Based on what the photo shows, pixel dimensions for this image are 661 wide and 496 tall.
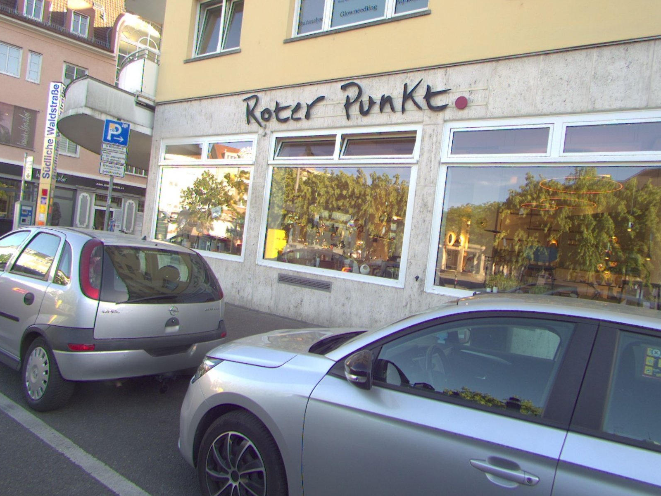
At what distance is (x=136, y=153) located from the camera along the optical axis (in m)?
13.3

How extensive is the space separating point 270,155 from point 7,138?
71.7ft

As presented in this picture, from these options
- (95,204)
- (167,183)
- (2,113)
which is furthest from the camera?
(95,204)

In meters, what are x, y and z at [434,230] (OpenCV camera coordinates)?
(1.65, -0.26, 6.36)

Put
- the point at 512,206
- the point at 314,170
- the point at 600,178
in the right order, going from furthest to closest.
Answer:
the point at 512,206 → the point at 314,170 → the point at 600,178

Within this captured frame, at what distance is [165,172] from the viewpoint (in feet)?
34.4

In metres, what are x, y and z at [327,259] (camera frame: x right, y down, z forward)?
(-0.06, 0.29, 10.64)

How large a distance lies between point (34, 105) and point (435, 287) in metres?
26.1

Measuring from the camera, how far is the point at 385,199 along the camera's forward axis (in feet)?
41.4

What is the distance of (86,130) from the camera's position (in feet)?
36.2

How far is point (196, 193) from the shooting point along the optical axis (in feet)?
37.2

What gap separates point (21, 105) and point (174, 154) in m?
18.5

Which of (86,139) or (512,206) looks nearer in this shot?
(86,139)

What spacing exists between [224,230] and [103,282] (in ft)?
19.5

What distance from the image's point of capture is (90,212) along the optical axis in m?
25.3

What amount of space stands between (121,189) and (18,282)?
24830 millimetres

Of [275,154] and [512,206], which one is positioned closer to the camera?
[275,154]

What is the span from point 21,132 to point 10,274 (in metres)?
24.6

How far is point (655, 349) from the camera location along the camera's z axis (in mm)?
1535

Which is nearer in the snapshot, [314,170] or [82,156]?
[314,170]

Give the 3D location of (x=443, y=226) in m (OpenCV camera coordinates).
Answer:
(1.84, -0.33, 6.51)

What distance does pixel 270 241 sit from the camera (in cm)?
854

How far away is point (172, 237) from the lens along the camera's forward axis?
10.4m
